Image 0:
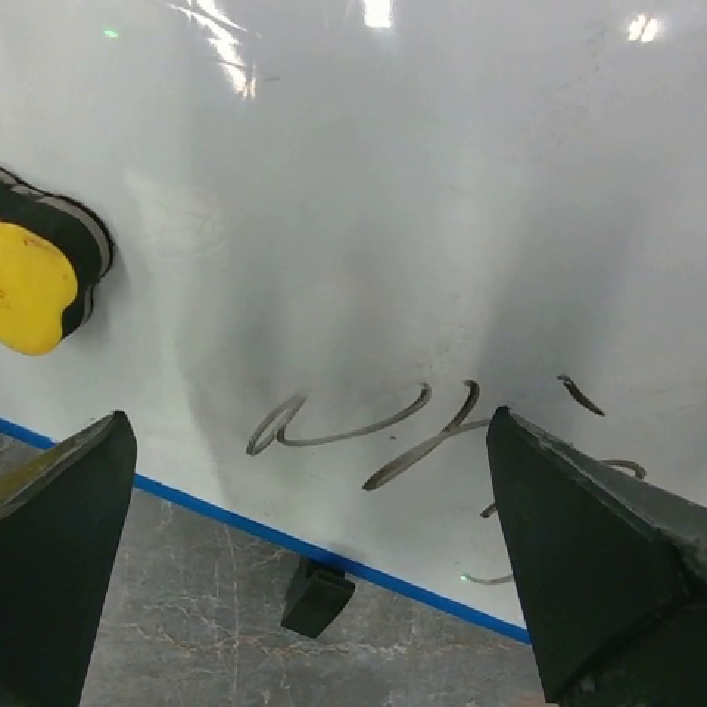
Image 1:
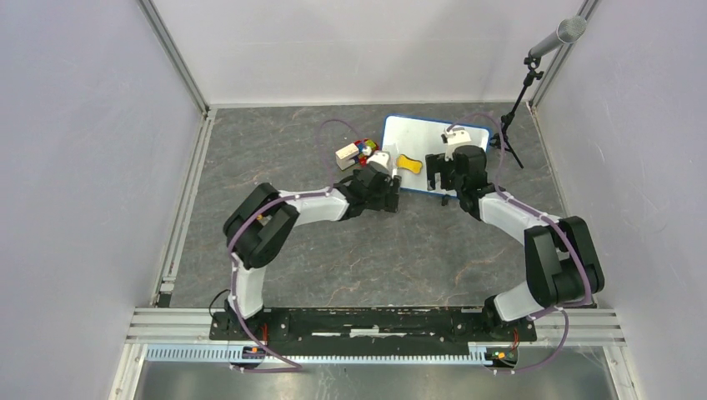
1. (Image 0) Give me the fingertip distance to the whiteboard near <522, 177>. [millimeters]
71 millimeters
